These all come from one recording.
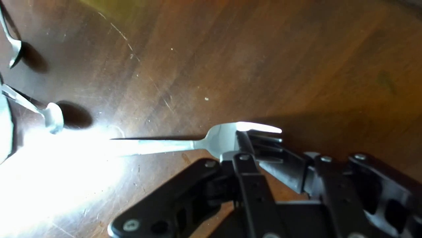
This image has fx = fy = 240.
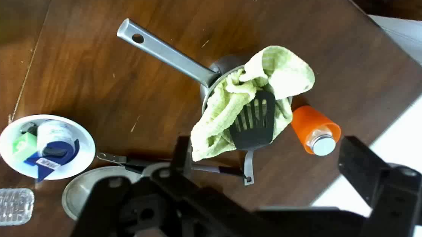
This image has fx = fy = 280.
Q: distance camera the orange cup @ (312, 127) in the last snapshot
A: 21.6 inches from the camera.
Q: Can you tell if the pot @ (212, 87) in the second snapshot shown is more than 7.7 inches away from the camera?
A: yes
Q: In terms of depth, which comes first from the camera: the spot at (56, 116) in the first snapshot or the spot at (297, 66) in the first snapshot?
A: Pretty sure it's the spot at (297, 66) in the first snapshot.
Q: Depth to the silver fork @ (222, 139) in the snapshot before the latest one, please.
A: Roughly 7.3 inches.
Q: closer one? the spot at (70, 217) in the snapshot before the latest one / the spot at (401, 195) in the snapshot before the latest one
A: The spot at (401, 195) in the snapshot before the latest one is nearer the lens.
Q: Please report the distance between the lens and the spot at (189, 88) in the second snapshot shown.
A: Estimated at 19.9 inches.
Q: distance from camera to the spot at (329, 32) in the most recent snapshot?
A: The camera is 20.3 inches from the spot at (329, 32) in the most recent snapshot.
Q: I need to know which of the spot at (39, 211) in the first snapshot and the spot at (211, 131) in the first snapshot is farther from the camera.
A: The more distant is the spot at (39, 211) in the first snapshot.
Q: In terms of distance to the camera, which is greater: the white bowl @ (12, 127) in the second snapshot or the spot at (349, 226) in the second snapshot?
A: That would be the white bowl @ (12, 127) in the second snapshot.
